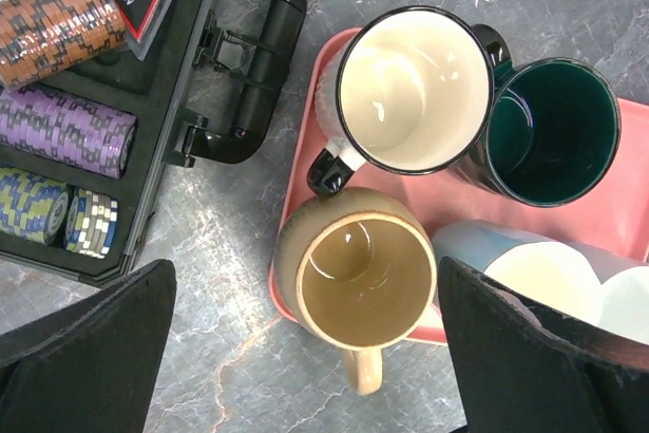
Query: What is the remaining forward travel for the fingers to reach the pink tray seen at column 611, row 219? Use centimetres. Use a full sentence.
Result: The approach-axis offset between the TCP and the pink tray seen at column 611, row 219 is 15.3 centimetres.
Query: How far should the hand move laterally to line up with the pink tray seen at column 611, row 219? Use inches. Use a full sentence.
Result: The side-to-side move that centers the gripper on the pink tray seen at column 611, row 219 is 10.1 inches right.
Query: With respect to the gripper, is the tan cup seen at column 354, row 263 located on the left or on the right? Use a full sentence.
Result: The lateral correction needed for the tan cup seen at column 354, row 263 is to the right.
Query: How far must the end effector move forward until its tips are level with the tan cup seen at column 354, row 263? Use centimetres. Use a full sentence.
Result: Projected onto the approach axis, the distance from the fingertips to the tan cup seen at column 354, row 263 comes to 10.5 centimetres.
